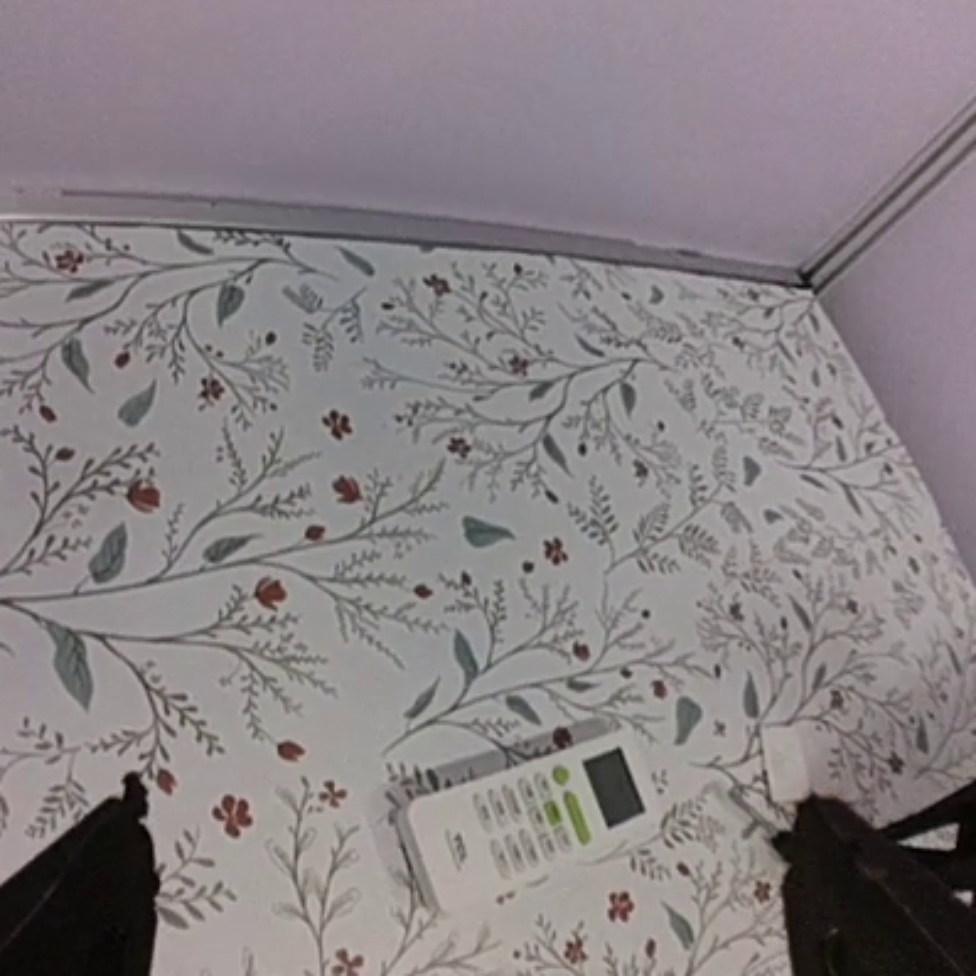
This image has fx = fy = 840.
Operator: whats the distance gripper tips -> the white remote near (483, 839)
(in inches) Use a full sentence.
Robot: The distance separating the white remote near (483, 839) from the fingertips is 11 inches.
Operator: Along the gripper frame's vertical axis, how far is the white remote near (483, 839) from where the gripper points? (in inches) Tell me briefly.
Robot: Shift 9 inches down.
